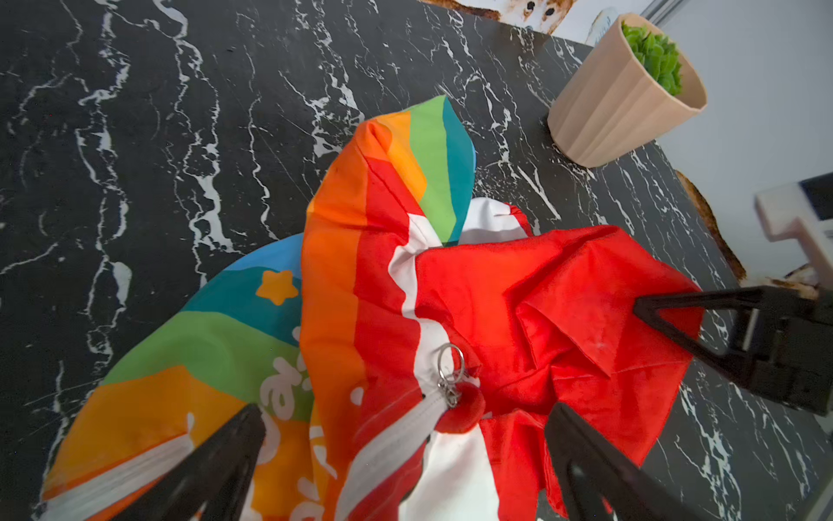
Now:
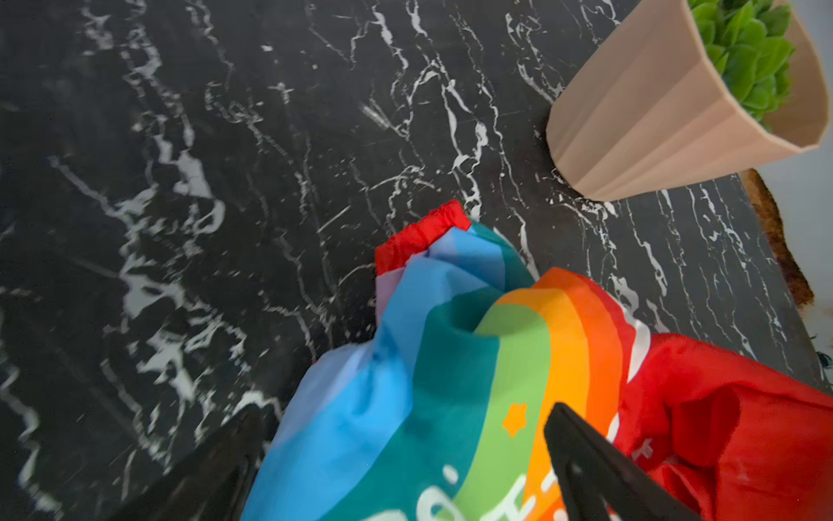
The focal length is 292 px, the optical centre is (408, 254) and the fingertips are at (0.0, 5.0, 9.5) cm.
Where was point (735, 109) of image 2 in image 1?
[651, 81]
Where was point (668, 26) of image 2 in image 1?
[614, 45]
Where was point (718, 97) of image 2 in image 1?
[642, 76]
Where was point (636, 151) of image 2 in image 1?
[603, 117]
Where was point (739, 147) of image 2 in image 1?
[656, 107]
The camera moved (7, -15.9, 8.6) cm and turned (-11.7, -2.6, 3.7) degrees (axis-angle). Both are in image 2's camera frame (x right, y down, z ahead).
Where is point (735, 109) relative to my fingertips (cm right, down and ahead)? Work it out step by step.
In image 1: (651, 81)
Lens distortion: small, but non-square pixels can throw off triangulation
Depth ≈ 14.7 cm
Right of the camera ≈ 16.5 cm
Down from the camera ≈ -6.8 cm
From the fingertips = (right, down, depth) − fingertips = (16.5, -6.8, 14.7) − (0.0, 5.0, 9.5) = (16.5, -11.8, 5.2) cm
Between the fingers? no
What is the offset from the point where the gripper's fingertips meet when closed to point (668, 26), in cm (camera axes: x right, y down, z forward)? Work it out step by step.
In image 1: (614, 45)
Lens distortion: small, but non-square pixels can throw off triangulation
Depth ≈ 15.6 cm
Right of the camera ≈ 14.0 cm
Down from the camera ≈ -11.4 cm
From the fingertips = (right, down, depth) − fingertips = (14.0, -11.4, 15.6) − (0.0, 5.0, 9.5) = (14.0, -16.4, 6.1) cm
Between the fingers? no
